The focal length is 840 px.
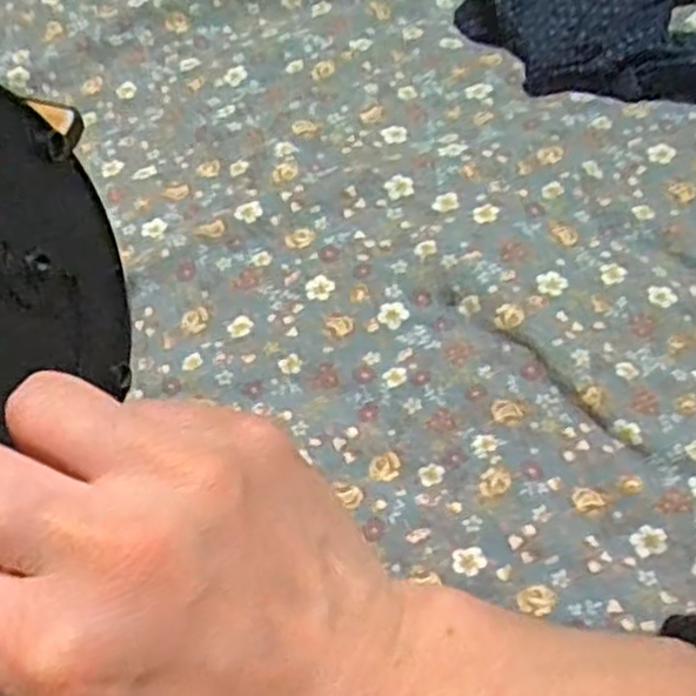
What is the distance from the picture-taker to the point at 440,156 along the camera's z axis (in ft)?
1.264

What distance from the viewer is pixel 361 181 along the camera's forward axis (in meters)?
0.383

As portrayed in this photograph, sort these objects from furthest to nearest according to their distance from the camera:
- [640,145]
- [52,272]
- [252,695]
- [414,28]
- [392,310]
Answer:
[414,28] > [640,145] > [392,310] > [52,272] > [252,695]

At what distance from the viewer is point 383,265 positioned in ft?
1.186

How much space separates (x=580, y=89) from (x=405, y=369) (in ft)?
0.579

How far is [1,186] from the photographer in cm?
29.5

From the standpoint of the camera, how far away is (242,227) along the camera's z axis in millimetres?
382

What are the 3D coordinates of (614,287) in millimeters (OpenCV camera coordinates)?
(110, -25, 351)

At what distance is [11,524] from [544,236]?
0.853 ft

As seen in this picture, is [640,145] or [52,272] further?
[640,145]

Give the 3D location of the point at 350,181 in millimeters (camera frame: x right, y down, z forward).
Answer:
(1, -74, 383)

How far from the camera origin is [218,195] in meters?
0.407

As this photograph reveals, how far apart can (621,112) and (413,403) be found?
0.183 meters

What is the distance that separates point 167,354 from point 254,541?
20.2 cm

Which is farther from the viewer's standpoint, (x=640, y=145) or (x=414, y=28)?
(x=414, y=28)

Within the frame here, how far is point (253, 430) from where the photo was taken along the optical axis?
0.632 feet

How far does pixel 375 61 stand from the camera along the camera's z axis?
1.452 ft

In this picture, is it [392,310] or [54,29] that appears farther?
[54,29]

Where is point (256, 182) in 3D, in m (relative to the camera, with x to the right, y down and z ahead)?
(-0.043, -0.078, 0.402)

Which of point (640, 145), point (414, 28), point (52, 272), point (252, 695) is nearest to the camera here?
point (252, 695)

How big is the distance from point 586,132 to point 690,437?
0.157 meters

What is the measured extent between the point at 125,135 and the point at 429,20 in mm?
174

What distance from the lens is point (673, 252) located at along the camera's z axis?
14.38 inches
